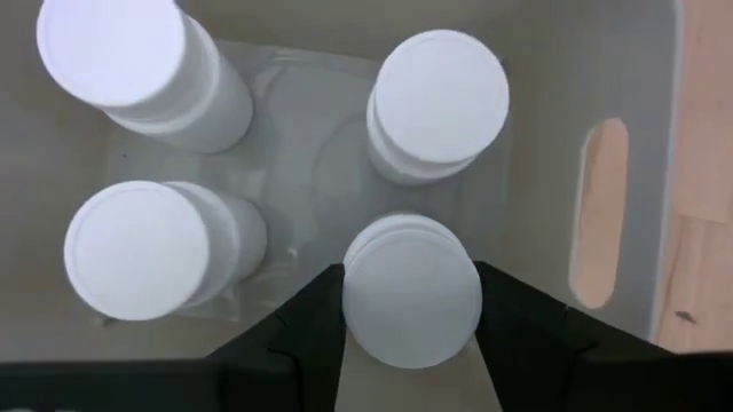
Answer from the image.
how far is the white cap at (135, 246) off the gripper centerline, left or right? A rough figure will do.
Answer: 7 centimetres to the left.
